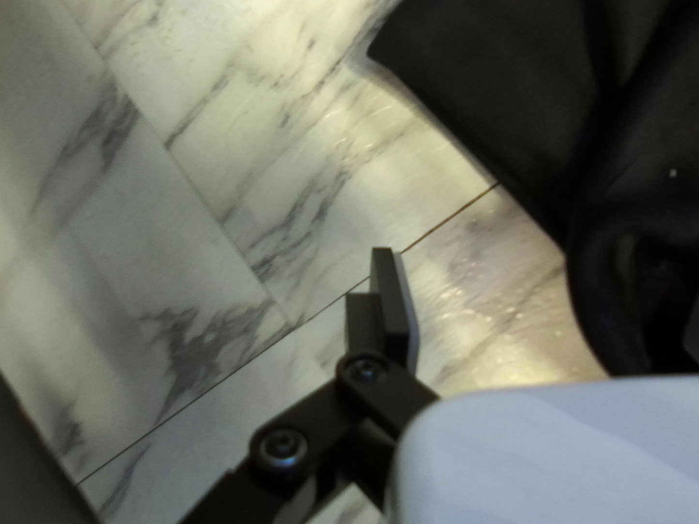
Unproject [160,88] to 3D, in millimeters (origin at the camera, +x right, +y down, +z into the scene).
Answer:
(-88, -81, 242)

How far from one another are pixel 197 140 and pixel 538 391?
0.673ft

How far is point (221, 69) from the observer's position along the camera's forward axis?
23.6cm

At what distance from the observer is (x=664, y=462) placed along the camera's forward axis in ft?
0.220

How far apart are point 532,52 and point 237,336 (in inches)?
6.78

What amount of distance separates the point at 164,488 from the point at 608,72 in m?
0.273

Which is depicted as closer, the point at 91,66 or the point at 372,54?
the point at 372,54

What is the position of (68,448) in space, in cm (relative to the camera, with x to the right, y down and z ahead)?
(-15.1, 10.0, 27.3)

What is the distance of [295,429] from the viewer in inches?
3.73

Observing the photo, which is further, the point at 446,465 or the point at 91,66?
the point at 91,66

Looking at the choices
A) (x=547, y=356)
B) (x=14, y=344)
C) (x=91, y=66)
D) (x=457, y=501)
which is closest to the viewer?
(x=457, y=501)

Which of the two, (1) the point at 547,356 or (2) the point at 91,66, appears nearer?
(1) the point at 547,356

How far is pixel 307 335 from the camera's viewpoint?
242 millimetres

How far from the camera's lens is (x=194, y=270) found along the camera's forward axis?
24.9 centimetres

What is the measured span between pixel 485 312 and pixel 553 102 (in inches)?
3.41

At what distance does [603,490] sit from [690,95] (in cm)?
16.5

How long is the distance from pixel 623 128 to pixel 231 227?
0.532 ft

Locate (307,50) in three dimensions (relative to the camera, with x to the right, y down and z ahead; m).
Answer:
(-0.018, -0.091, 0.228)

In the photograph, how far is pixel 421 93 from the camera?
21.4cm

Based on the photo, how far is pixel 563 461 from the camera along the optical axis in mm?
67

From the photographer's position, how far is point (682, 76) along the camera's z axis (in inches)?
7.13

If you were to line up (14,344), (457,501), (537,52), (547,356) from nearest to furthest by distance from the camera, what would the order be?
1. (457,501)
2. (537,52)
3. (547,356)
4. (14,344)

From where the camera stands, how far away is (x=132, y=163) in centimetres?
24.9
